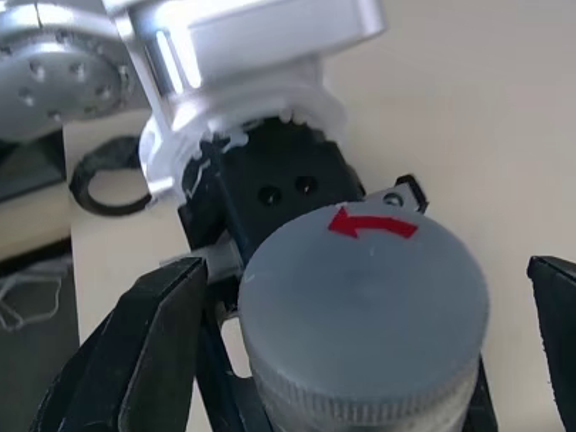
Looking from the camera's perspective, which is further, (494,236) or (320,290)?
(494,236)

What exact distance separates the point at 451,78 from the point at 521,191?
0.122 metres

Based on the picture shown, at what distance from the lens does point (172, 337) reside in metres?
0.100

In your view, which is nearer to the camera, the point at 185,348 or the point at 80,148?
the point at 185,348

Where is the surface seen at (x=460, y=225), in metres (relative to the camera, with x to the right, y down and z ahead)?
(0.096, 0.005, 0.305)

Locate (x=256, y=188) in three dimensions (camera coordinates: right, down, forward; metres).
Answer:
(-0.008, -0.007, 0.140)

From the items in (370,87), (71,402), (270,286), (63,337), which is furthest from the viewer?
(63,337)

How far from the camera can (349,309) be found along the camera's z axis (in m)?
0.097

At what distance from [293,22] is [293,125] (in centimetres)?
3.5

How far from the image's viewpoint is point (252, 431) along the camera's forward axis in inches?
5.00

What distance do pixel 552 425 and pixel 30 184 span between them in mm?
1164

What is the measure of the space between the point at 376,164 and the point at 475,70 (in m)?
0.124

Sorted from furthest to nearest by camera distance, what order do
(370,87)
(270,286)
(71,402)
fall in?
(370,87), (270,286), (71,402)

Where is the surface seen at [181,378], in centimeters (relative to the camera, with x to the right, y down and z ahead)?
(-1.9, 3.0, 10.2)

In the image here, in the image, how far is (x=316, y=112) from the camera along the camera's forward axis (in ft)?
0.517

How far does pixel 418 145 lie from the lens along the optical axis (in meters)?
0.358

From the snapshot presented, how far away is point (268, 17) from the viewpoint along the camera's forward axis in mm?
121

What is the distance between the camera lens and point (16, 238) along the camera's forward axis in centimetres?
116.3

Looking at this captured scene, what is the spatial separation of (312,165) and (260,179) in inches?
0.56

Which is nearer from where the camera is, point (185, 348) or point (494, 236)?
point (185, 348)

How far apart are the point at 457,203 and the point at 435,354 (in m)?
0.241

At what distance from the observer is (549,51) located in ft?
1.340

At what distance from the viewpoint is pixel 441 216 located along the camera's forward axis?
311 mm
